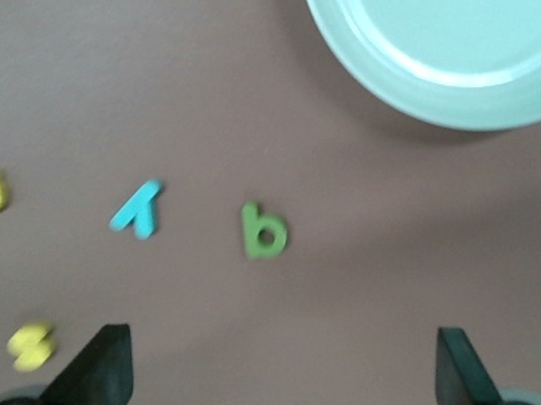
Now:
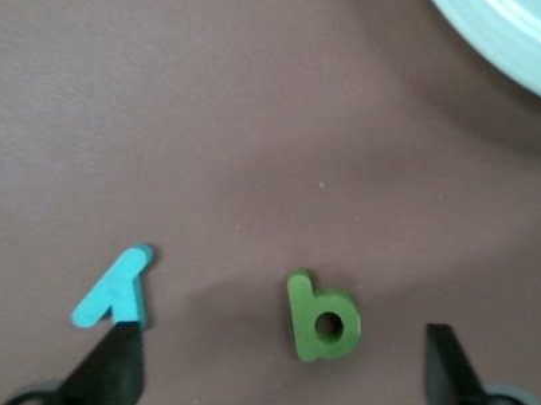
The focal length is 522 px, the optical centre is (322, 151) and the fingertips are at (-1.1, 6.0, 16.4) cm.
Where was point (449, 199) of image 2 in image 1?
[346, 165]
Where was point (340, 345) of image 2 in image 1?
[271, 250]
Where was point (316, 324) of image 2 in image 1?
[258, 236]
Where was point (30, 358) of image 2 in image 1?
[84, 247]
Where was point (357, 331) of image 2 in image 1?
[283, 243]
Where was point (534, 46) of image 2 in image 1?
[399, 71]
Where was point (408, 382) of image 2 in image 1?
[315, 277]
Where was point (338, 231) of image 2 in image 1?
[275, 179]
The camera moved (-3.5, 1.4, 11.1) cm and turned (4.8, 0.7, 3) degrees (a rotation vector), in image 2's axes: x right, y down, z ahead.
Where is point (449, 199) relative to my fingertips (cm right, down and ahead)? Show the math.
Same point in image 1: (346, 165)
Lens distortion: small
Without the rotation = (346, 165) rotated by (-4.8, -0.7, -3) degrees = (342, 208)
Shift in x = 342 − 449 = -107 px
Pixels from centre = 342 − 322 = 20 px
Depth = (focal length × move right − pixels from centre × move ahead) / shift = (522 × (-3.5) − 20 × 11.1) / (-107) = (-1827 − 222) / (-107) = -2049 / (-107) = 19.1 cm
Right of the camera = (x − centre x) × depth / focal length = (449 − 322) × 19.1 / 522 = 4.6 cm
Down from the camera = (y − centre y) × depth / focal length = (199 − 151) × 19.1 / 522 = 1.8 cm
Offset = (right, down, depth) − fingertips = (4.6, 1.8, 19.1) − (-1.1, 6.0, 16.4) = (5.7, -4.2, 2.7) cm
Would closing now pinch that exact spot? no
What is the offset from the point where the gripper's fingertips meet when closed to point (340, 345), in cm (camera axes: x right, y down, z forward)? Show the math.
Same point in image 1: (271, 250)
Lens distortion: small
Without the rotation = (271, 250) rotated by (-4.8, -0.7, -3) degrees = (270, 299)
Shift in x = 270 − 340 = -70 px
Pixels from centre = 270 − 322 = -52 px
Depth = (focal length × move right − pixels from centre × move ahead) / shift = (522 × (-3.5) − (-52) × 11.1) / (-70) = (-1827 − (-577.2)) / (-70) = -1249.8 / (-70) = 17.9 cm
Right of the camera = (x − centre x) × depth / focal length = (340 − 322) × 17.9 / 522 = 0.6 cm
Down from the camera = (y − centre y) × depth / focal length = (345 − 151) × 17.9 / 522 = 6.7 cm
Offset = (right, down, depth) − fingertips = (0.6, 6.7, 17.9) − (-1.1, 6.0, 16.4) = (1.7, 0.7, 1.5) cm
Would closing now pinch that exact spot? maybe
